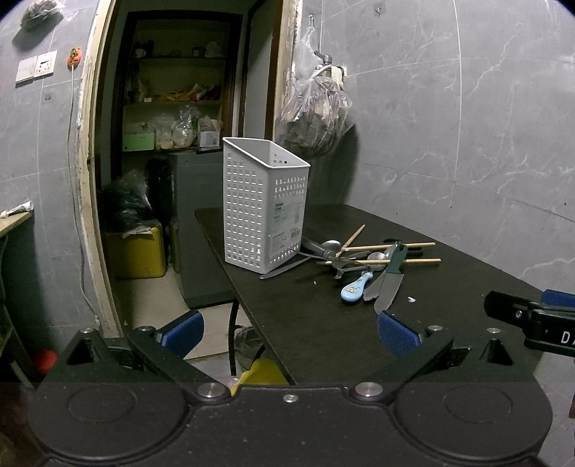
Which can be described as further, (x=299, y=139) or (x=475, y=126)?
(x=299, y=139)

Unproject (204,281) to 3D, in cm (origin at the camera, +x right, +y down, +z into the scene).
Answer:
(-46.4, 18.1, 138.3)

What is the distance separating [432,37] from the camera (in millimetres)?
431

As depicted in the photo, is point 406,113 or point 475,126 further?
point 406,113

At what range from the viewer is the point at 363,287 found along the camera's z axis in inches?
12.61

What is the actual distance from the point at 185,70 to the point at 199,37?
0.32 meters

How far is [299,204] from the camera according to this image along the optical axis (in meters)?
0.39

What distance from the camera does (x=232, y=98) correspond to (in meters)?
1.80

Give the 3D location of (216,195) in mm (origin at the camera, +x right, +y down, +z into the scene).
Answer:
(-359, -254, 1255)

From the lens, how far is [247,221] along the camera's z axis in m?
0.33

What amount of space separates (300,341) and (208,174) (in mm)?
1129

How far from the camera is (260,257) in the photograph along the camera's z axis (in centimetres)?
34.0

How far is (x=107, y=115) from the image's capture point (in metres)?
1.42

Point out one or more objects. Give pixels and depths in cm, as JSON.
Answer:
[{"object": "counter", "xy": [315, 323], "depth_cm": 25.7}]

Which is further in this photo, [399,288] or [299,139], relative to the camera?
[299,139]

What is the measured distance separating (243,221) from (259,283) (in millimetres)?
81

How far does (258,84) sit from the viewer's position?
58.69 inches

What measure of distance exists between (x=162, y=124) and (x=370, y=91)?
1.67m
